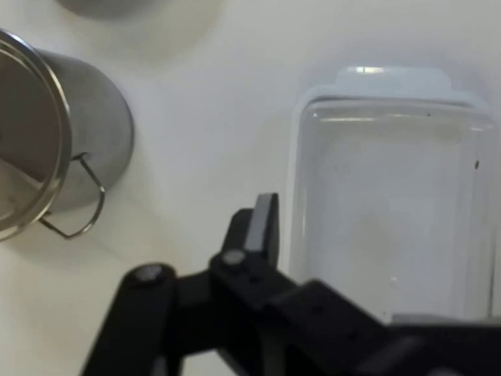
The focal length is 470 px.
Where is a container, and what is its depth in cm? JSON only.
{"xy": [19, 120], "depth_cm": 20.8}
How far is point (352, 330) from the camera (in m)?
0.086
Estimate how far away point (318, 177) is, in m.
0.256
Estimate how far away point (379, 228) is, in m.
0.252
